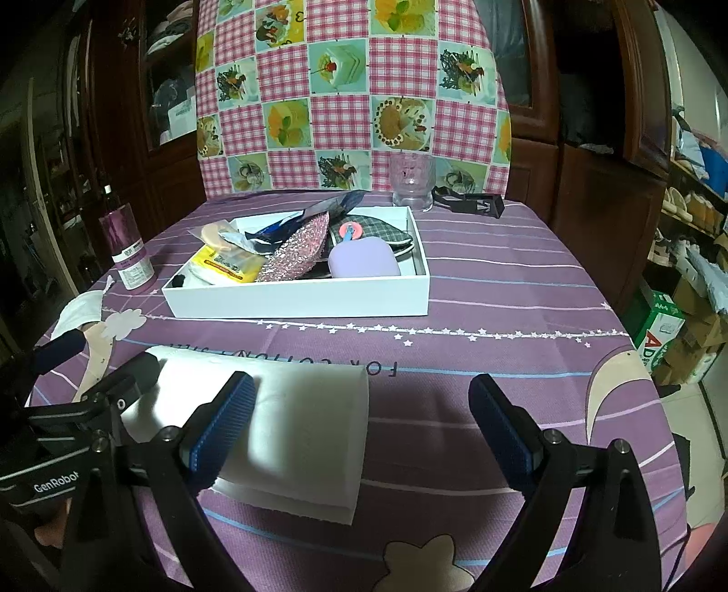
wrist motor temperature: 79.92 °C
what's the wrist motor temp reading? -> The wrist motor temperature reads 79.92 °C.
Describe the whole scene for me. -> Two black gripper arms with dark blue pads reach over a table with a purple striped cloth, with a folded white sheet near the left one. Behind it sit a shallow white box of assorted items, a bottle and a clear glass. A checked, food-print cloth hangs at the back between dark wooden cabinets, with cluttered shelves off to the right.
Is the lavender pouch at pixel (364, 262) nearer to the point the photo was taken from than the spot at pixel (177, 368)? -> no
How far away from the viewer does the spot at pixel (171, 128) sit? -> 60.7 centimetres
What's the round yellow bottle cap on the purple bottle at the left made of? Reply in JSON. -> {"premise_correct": false, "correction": "The cap on the bottle at the left is dark, not yellow", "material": "can't tell from the photo"}
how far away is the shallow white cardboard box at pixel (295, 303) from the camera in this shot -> 23.8 centimetres
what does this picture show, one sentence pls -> A robot gripper's view of a cloth-covered table holding an open box of small items, a bottle, a glass and some folded white material.
